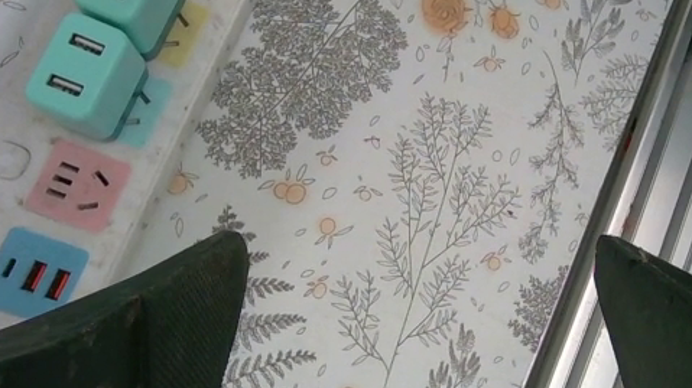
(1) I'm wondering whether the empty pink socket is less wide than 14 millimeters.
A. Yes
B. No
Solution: B
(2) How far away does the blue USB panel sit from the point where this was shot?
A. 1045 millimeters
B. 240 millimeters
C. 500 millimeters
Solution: B
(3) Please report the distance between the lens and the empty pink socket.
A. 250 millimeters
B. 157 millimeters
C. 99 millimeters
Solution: A
